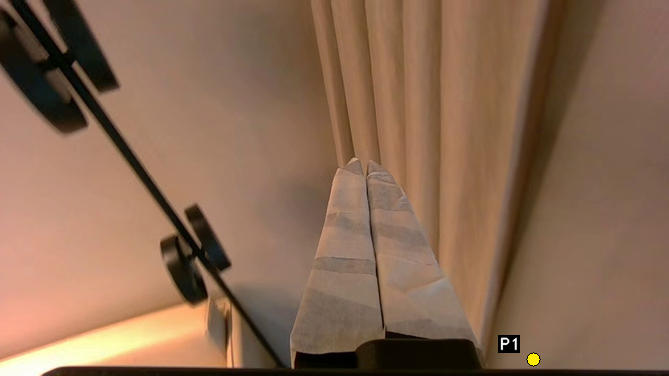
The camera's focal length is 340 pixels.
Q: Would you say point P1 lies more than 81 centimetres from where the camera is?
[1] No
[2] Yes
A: [1]
